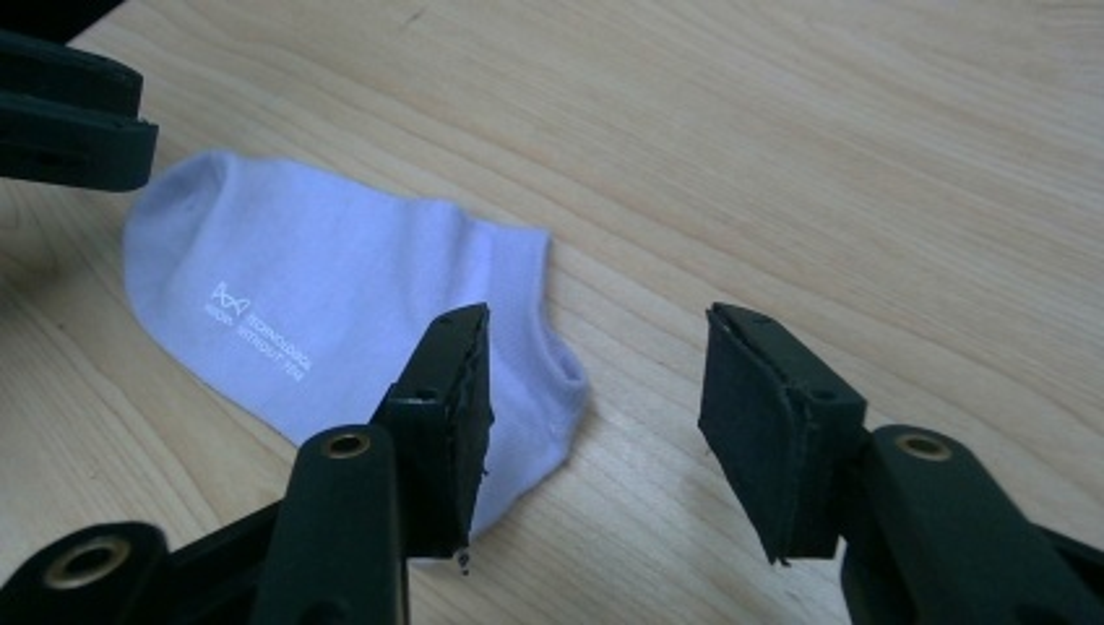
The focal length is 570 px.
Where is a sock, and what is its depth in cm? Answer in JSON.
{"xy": [298, 269], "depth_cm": 18.3}
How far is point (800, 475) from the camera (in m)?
0.07
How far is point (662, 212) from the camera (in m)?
0.17
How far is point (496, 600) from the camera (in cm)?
13.1
